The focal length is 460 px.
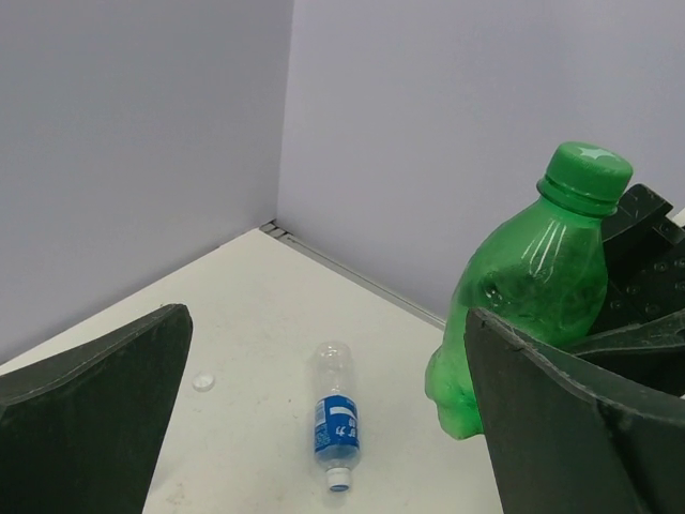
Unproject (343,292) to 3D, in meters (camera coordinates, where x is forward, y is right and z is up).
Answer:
(0.930, 0.001, -0.072)

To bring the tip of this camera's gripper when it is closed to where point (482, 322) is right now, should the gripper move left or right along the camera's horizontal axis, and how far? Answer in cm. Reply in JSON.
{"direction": "right", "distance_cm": 4.5}

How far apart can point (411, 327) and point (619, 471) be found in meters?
0.828

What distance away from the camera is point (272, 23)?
2.741 feet

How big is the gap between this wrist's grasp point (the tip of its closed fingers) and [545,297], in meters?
0.099

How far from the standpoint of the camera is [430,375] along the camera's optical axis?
258 mm

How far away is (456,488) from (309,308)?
0.398 m

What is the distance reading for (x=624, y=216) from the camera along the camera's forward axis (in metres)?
0.253

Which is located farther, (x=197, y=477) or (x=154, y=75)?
(x=154, y=75)

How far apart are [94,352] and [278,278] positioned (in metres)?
0.839

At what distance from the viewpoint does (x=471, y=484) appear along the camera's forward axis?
639 millimetres

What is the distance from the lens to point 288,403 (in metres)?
0.701

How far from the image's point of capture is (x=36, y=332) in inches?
27.89

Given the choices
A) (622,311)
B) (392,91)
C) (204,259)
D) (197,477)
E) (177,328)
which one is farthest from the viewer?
(204,259)

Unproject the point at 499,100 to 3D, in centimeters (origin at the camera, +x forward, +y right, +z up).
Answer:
(74.0, 25.0, 25.0)

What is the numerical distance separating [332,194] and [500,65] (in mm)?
423

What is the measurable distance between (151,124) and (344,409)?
1.698 ft

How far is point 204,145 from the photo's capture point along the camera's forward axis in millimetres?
831

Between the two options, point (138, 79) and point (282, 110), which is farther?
point (282, 110)

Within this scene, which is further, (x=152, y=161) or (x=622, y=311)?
(x=152, y=161)

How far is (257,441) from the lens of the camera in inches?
25.36

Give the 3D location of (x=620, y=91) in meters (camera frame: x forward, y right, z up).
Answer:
(0.647, 0.390, 0.232)

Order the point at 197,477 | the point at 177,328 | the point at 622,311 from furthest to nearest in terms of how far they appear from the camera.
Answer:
the point at 197,477
the point at 622,311
the point at 177,328

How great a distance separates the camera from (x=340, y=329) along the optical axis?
33.31 inches

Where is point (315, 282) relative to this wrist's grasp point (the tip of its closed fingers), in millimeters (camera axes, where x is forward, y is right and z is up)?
(796, -50, -33)

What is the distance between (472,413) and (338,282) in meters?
0.727

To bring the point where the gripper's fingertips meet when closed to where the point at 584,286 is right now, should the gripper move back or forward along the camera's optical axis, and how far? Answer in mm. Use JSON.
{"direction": "forward", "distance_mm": 43}
